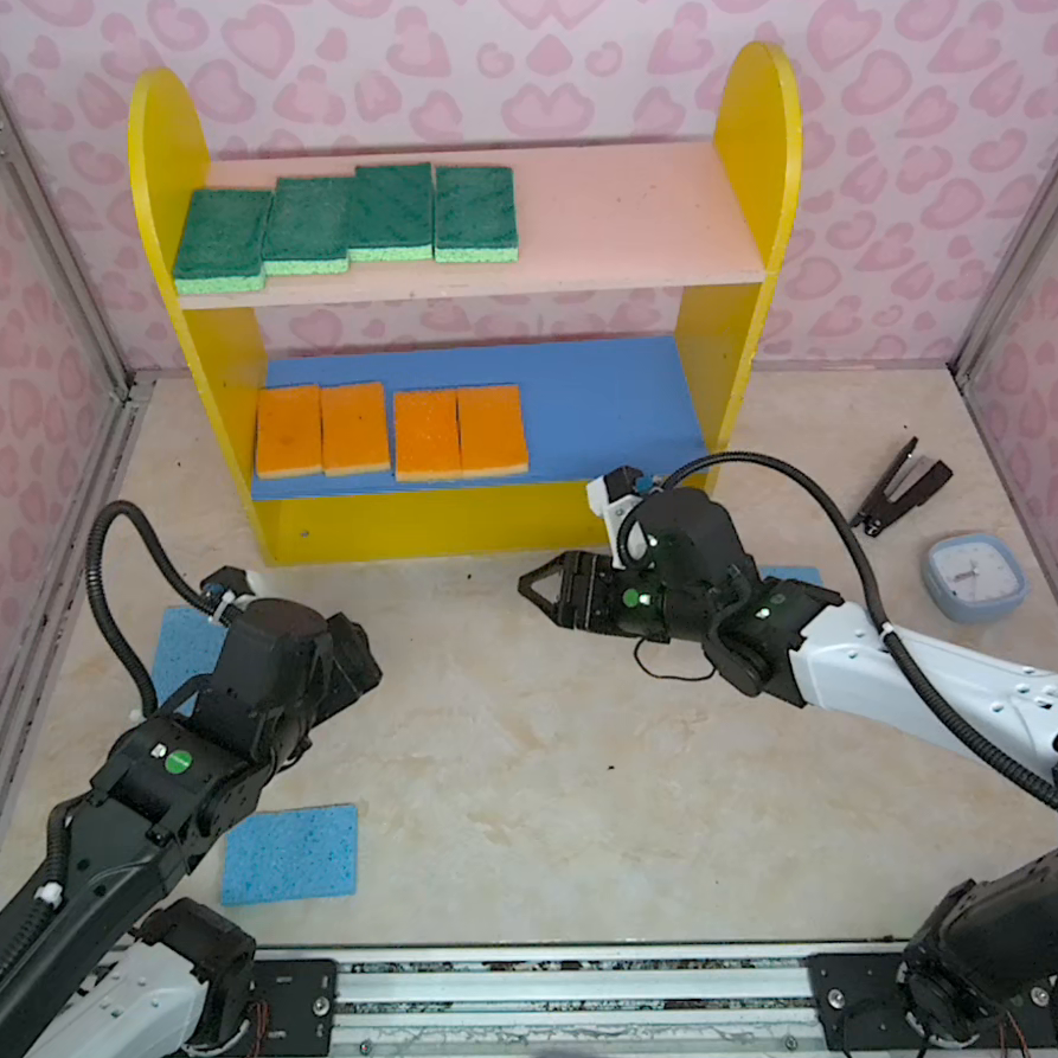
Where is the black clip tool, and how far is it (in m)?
(882, 508), 1.050 m
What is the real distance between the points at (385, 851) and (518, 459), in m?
0.403
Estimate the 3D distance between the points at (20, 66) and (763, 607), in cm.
91.2
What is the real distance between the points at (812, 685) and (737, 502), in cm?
50.1
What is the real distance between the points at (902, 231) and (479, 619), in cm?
70.7
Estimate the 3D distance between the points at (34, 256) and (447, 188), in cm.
58.6
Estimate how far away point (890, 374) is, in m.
1.227
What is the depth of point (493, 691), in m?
0.937
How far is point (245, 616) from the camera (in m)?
0.594
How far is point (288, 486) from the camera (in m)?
0.934
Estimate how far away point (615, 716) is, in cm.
91.8
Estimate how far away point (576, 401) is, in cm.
98.9
